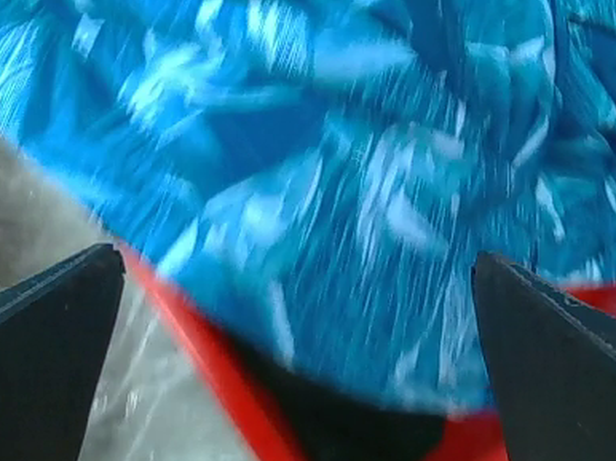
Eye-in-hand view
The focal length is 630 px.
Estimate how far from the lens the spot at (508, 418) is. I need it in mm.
124 mm or so.
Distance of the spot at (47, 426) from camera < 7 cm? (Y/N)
N
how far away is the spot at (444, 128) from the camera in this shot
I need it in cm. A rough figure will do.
Close to 24 cm.
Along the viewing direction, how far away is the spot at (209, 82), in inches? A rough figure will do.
Its depth is about 9 in.
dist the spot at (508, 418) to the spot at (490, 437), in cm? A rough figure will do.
I get 19 cm.
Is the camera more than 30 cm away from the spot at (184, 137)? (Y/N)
N
